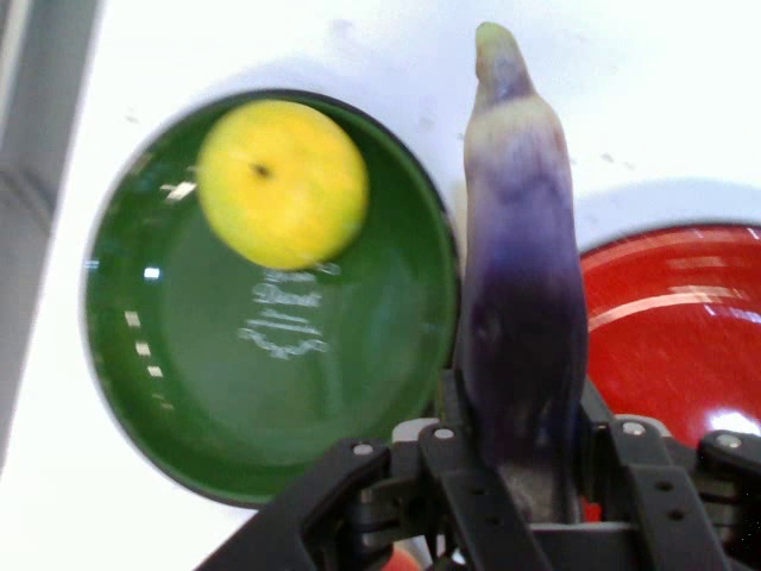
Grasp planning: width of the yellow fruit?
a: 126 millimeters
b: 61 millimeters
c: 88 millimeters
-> c
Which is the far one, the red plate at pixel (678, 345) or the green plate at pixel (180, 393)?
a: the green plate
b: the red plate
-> a
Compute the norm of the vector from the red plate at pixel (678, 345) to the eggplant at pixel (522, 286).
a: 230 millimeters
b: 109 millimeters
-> a
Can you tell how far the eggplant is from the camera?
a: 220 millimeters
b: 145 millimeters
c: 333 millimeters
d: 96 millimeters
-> b
